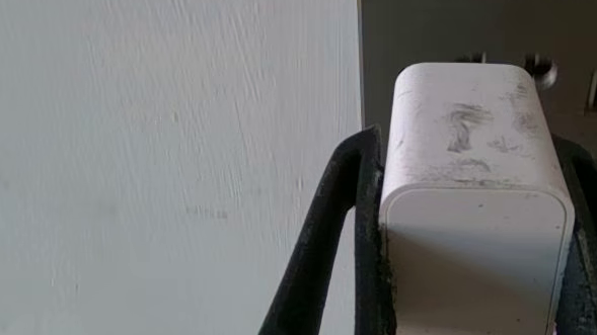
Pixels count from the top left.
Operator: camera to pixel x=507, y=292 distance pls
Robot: Looks like 9.9 cm.
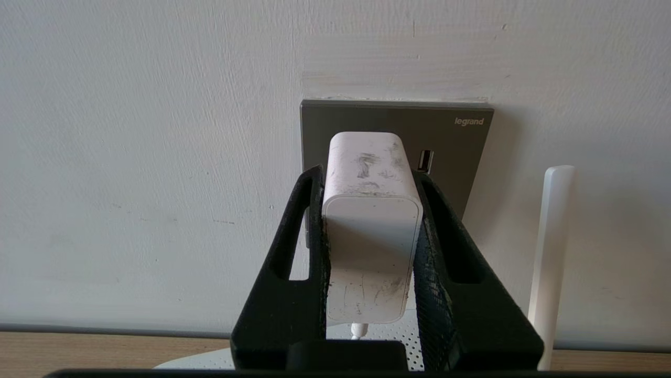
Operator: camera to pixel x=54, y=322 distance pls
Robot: Looks like 27.4 cm.
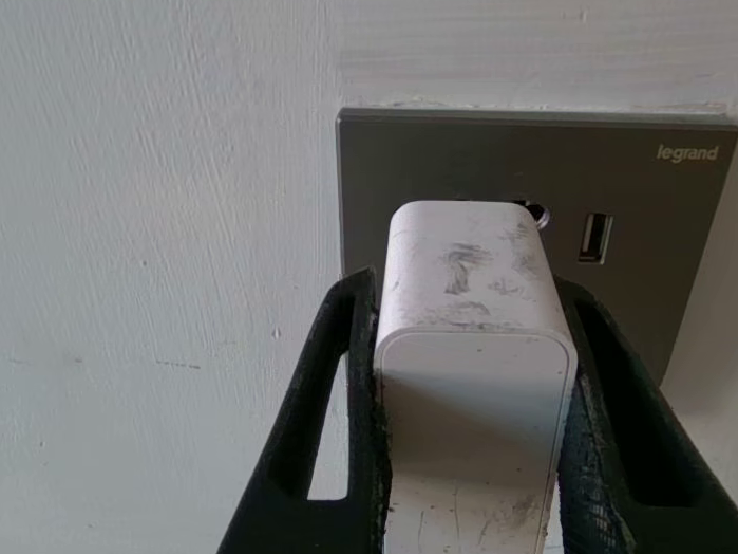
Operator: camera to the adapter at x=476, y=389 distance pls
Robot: Looks like 9.8 cm.
